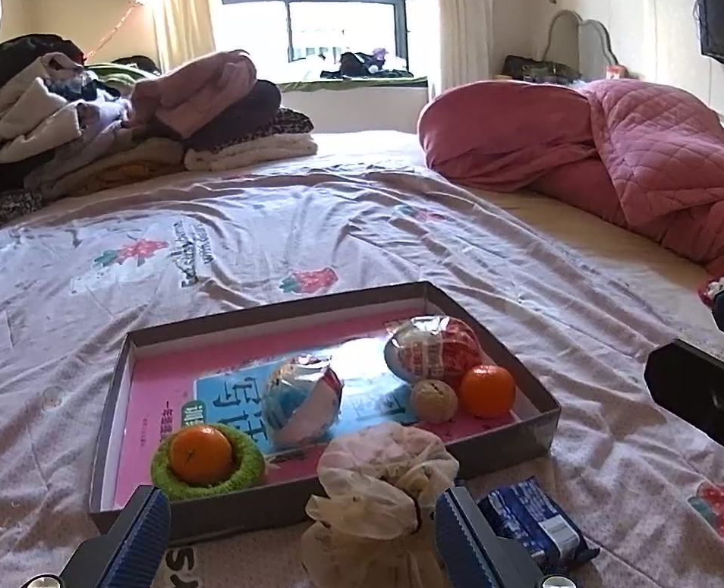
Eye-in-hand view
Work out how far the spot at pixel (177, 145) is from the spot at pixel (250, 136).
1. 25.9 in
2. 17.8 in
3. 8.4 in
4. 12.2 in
3
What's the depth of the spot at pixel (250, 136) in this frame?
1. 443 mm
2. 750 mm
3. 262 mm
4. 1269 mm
4
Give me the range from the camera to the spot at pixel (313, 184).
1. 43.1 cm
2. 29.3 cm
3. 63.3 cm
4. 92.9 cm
4
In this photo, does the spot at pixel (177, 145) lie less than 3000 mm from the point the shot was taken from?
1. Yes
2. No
1
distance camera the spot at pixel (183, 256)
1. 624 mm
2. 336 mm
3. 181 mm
1
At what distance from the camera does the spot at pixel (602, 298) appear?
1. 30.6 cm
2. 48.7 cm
2
